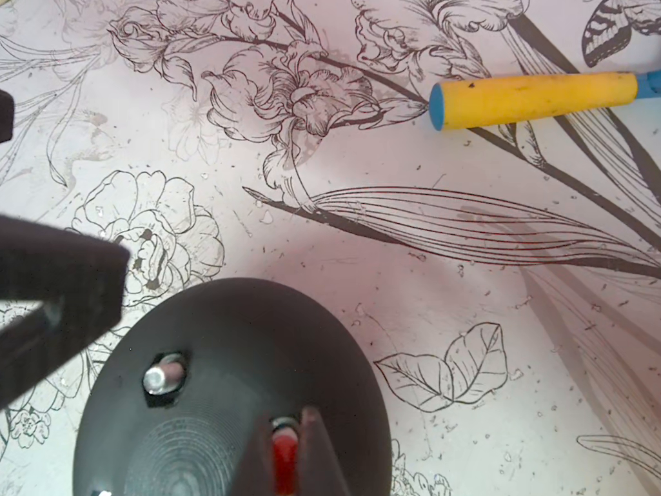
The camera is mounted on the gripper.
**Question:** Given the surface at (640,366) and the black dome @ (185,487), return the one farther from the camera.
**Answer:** surface at (640,366)

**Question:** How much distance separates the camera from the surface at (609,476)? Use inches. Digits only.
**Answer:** 9.1

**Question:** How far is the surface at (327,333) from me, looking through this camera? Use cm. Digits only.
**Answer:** 16.2

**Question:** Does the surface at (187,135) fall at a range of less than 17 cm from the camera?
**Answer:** No.

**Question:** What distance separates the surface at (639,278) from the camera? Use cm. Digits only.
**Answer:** 24.2

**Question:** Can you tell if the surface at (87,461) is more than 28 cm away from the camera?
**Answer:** No.

